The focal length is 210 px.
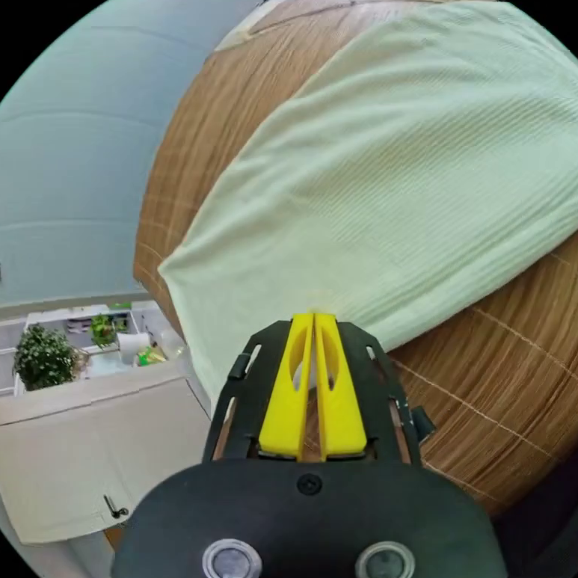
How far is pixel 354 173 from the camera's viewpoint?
190 mm

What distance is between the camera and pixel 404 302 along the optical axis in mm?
158

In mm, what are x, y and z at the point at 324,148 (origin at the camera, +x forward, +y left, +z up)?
(212, -36, 162)

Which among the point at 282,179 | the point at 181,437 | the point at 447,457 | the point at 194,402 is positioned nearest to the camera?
the point at 447,457

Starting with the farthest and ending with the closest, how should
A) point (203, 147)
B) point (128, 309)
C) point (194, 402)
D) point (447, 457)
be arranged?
point (128, 309)
point (194, 402)
point (203, 147)
point (447, 457)

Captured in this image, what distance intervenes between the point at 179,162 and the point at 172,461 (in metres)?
2.001

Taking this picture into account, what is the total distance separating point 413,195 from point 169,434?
2.240m

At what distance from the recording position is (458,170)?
12.7cm

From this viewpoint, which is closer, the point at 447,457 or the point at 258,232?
the point at 447,457

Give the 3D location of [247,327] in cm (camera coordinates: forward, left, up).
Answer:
(29.6, 6.1, -5.3)

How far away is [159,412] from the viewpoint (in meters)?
1.625

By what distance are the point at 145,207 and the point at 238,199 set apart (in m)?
0.539

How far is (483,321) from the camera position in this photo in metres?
0.128

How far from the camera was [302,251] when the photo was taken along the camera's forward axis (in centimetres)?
23.7

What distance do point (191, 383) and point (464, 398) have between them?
2.462 metres

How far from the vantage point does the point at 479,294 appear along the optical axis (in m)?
0.115

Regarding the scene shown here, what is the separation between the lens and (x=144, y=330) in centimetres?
311.9

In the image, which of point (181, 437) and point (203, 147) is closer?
point (203, 147)

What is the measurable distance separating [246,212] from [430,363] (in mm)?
290

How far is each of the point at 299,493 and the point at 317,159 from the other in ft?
0.887

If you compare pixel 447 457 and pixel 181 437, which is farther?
pixel 181 437

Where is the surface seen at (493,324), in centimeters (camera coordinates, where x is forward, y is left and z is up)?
(12.2, -17.2, -2.4)

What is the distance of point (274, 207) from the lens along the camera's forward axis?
0.843 ft
